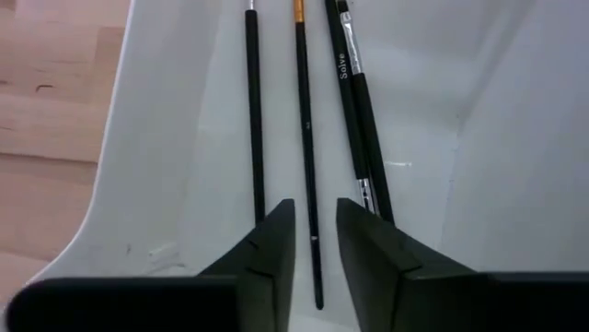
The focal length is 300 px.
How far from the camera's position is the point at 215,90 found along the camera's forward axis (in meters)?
0.153

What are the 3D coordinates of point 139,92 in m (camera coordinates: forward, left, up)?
(0.112, 0.057, 0.027)

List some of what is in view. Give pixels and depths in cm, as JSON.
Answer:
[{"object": "thin dark brush", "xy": [306, 138], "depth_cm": 14.3}]

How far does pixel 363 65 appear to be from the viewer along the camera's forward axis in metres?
0.144

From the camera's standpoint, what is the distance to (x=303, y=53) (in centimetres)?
14.5

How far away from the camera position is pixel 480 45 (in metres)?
0.136

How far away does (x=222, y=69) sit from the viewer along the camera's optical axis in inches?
6.01

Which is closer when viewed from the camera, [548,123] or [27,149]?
[548,123]

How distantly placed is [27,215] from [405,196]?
0.203 metres

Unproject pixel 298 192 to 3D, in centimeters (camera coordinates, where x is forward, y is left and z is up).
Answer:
(14.5, -0.3, -1.3)

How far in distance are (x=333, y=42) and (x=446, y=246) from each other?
0.107 m

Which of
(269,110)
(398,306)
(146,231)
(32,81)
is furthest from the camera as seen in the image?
(32,81)

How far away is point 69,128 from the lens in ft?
0.543

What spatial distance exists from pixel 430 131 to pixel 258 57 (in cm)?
8.9

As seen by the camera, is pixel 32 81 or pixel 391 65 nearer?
pixel 391 65

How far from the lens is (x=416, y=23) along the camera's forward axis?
140 millimetres

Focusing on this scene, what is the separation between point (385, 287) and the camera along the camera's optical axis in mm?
65

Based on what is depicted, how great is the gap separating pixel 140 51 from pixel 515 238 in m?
0.169
